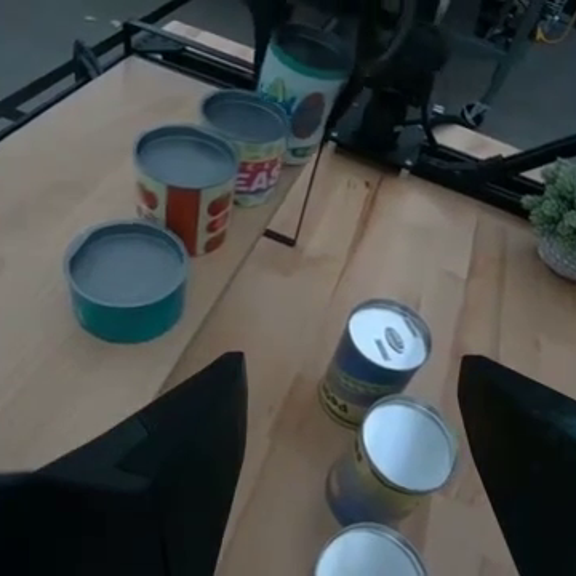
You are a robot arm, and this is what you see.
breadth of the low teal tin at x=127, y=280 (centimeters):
6
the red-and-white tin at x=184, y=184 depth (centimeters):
30
